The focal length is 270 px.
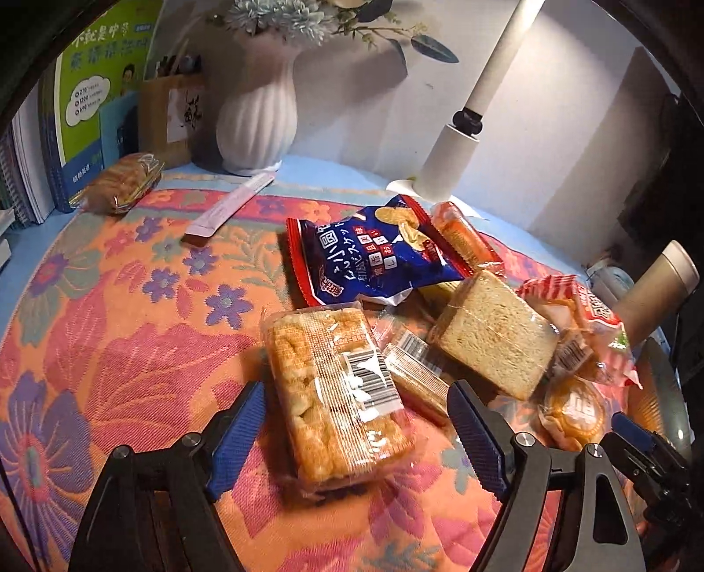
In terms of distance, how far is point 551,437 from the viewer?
0.153m

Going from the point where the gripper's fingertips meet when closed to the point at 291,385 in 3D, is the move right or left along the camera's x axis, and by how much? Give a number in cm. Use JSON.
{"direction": "left", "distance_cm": 2.5}

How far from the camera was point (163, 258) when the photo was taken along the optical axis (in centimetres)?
15.3

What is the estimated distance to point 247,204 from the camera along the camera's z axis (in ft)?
0.682

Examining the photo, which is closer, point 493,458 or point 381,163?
point 493,458

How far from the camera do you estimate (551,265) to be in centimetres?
33.5

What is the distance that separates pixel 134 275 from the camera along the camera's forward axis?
0.137 m

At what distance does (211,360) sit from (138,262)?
97mm

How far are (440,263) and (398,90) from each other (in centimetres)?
26.8

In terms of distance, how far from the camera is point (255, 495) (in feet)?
0.312

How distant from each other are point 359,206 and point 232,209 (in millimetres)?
116

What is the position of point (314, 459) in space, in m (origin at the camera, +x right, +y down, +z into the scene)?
(-0.014, 0.055, 0.089)

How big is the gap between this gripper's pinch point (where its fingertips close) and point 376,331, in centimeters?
4.2

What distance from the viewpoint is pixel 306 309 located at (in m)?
0.125

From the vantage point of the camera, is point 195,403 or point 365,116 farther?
point 365,116

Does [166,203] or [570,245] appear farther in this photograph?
[570,245]

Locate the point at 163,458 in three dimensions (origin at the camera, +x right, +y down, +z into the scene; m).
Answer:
(-0.058, 0.046, 0.059)

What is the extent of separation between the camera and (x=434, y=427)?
0.141 metres

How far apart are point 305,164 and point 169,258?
237 millimetres

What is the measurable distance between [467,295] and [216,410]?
147 millimetres

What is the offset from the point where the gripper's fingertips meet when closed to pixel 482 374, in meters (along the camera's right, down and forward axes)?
(0.075, 0.002, 0.011)

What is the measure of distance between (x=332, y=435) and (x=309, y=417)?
0.037 feet

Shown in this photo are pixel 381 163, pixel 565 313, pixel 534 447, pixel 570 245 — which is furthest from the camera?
pixel 570 245

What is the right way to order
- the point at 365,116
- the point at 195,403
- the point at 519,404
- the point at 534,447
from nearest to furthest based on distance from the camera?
the point at 534,447 → the point at 195,403 → the point at 519,404 → the point at 365,116

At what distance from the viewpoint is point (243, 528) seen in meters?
0.083

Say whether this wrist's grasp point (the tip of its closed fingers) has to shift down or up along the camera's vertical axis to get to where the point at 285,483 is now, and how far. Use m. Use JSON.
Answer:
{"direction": "down", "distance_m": 0.044}

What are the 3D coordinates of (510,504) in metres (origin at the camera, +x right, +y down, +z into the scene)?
(0.039, 0.048, 0.045)
